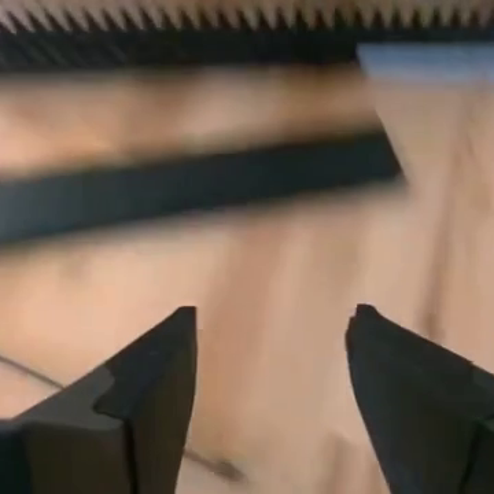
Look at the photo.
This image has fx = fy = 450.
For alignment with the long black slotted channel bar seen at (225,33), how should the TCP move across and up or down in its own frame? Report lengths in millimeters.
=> left: 13 mm, up: 90 mm
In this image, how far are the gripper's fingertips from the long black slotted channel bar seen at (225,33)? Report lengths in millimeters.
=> 243 mm
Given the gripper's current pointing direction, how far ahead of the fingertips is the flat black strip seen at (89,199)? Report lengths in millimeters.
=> 165 mm
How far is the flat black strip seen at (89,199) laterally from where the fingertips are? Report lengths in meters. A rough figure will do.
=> left: 0.09 m
